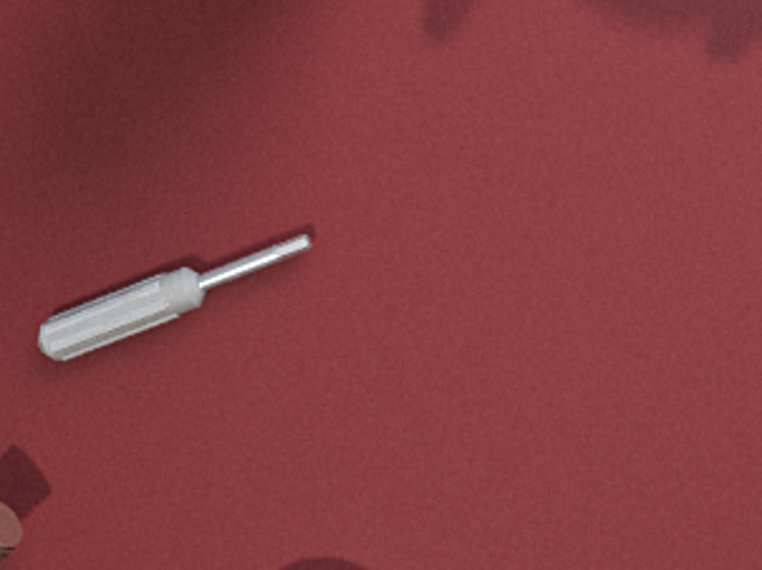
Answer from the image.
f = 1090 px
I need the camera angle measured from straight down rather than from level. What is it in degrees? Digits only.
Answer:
11
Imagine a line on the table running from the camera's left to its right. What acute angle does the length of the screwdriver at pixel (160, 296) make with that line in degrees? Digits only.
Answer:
21
